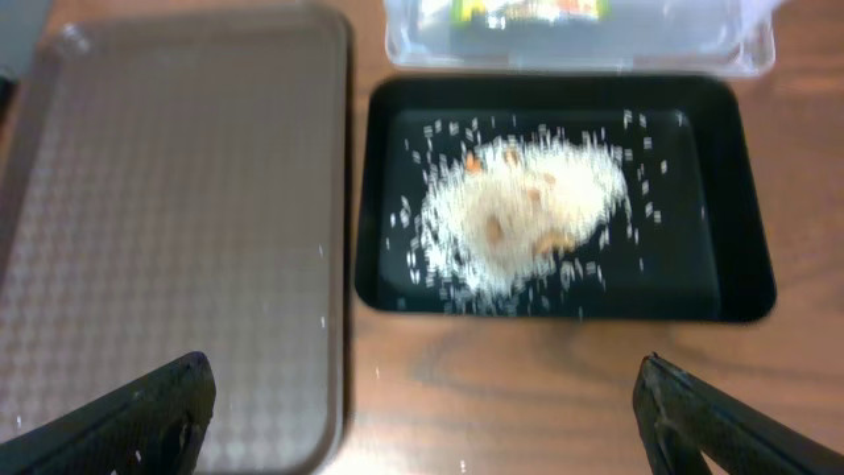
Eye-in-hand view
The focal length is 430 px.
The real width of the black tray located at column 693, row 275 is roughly 18.3 cm.
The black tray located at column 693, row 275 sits 31.3 cm from the camera.
